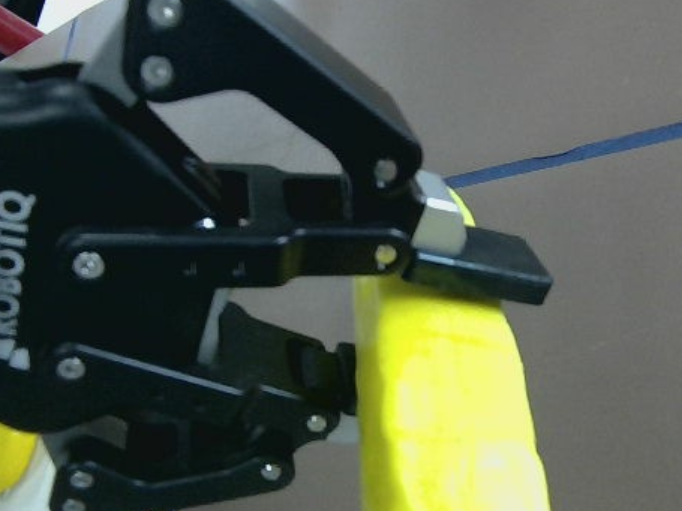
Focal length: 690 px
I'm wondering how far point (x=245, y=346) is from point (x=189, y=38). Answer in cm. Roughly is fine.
7cm.

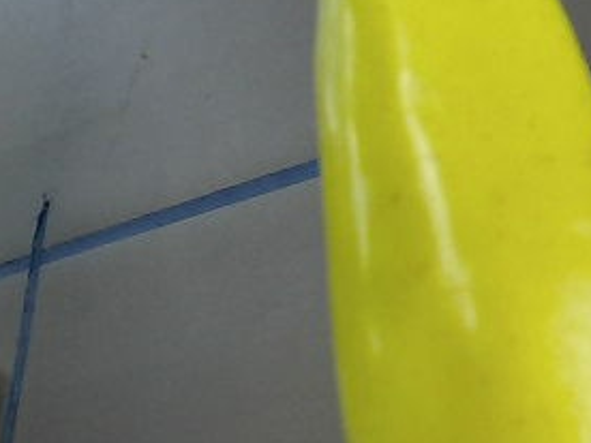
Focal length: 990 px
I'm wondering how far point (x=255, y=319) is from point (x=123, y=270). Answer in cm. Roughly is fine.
11cm.

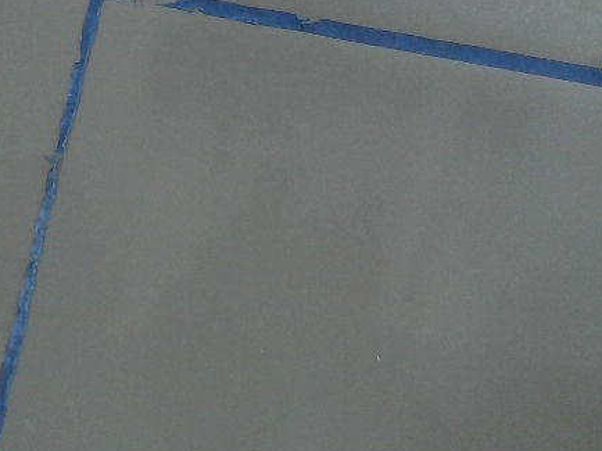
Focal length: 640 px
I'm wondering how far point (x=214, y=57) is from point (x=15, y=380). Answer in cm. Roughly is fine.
23cm.

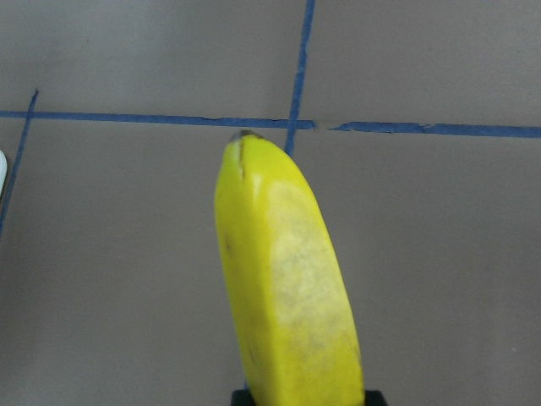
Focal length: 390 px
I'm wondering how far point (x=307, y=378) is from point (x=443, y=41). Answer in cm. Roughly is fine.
36cm.

